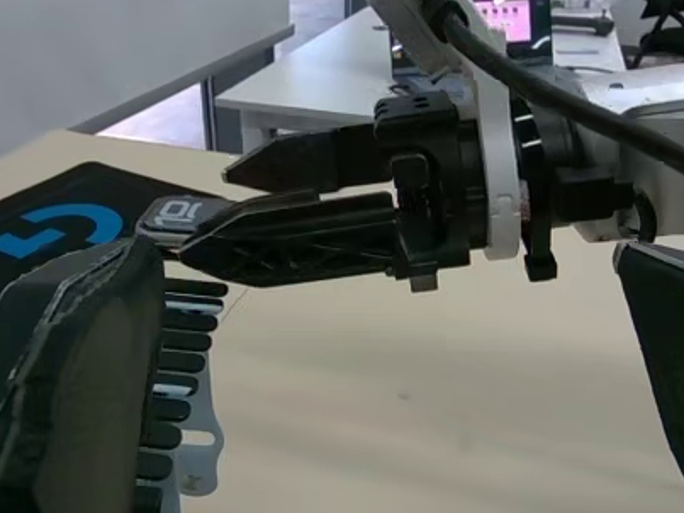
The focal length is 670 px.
Please tell me the depth of the point at [11, 206] as seen from the camera. Give it in mm. Return JSON.
=> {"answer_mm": 666}
Please tell me the depth of the point at [493, 106] as seen from the camera. Give it in mm. Return JSON.
=> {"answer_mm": 212}
Please tell me the depth of the point at [104, 313] as seen from the camera. Give it in mm. Return JSON.
=> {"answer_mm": 72}
Please tell me the depth of the point at [348, 153] as seen from the camera. Give it in mm. Return JSON.
=> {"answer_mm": 231}
Please tell me the depth of the point at [21, 170] as seen from the camera. Give it in mm. Return JSON.
=> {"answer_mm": 743}
